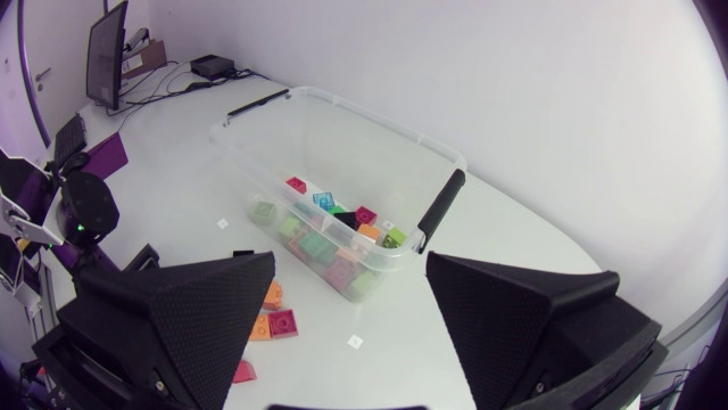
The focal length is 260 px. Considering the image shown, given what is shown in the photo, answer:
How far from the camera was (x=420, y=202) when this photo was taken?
357 mm

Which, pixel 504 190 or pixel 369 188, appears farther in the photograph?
pixel 504 190

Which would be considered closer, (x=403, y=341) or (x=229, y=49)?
(x=403, y=341)

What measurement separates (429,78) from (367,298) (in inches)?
18.70

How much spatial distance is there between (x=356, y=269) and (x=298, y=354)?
145 mm

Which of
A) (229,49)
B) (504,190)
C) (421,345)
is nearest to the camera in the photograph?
(421,345)

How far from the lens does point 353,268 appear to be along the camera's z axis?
0.829 ft

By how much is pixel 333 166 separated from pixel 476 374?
1.281 feet

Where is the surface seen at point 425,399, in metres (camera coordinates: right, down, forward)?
(0.090, 0.259, 0.237)

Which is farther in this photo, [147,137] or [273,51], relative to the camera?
[273,51]

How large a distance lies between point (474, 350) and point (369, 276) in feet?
0.614

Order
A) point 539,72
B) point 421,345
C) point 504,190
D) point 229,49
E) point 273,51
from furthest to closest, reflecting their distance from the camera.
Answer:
point 229,49 → point 273,51 → point 504,190 → point 539,72 → point 421,345

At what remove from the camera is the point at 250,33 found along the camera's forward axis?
795 millimetres

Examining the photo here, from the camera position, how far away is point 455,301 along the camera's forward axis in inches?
3.05

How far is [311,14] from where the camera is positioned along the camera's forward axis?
610 mm

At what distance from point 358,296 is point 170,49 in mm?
2135

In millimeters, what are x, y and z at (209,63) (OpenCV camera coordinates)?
(-592, -529, 851)

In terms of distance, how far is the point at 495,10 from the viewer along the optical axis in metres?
0.355

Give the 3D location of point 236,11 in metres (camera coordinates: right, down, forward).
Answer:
(-0.472, -0.722, 0.775)

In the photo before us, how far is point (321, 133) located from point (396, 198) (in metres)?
0.159

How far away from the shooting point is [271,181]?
0.762ft

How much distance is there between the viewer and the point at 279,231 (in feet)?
1.126

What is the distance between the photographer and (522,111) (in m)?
0.435
